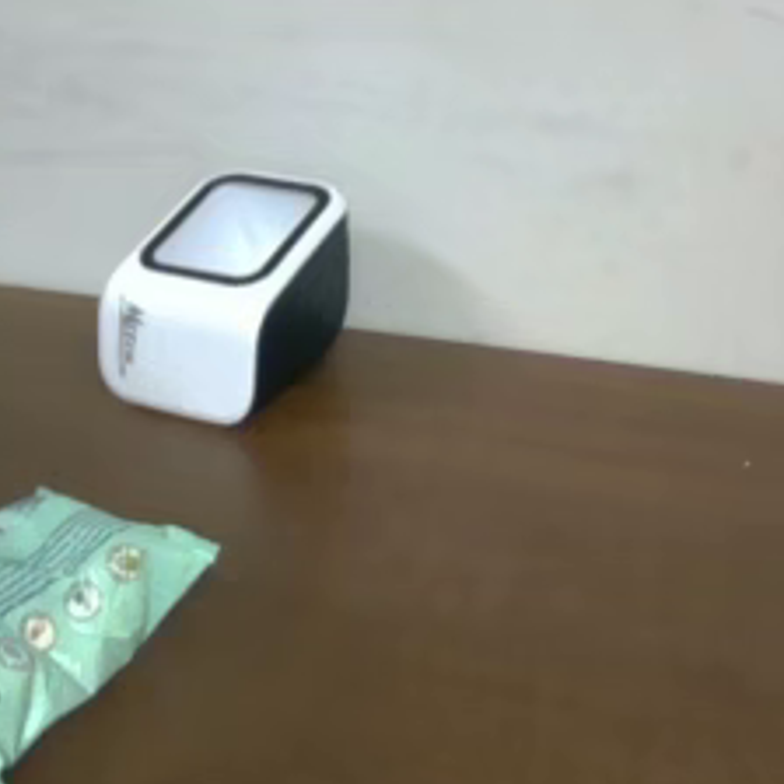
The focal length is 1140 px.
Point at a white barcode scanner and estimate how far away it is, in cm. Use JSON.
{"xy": [225, 295], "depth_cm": 52.6}
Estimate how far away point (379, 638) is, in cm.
40.7
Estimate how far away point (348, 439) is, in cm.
54.0
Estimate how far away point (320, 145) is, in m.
0.614
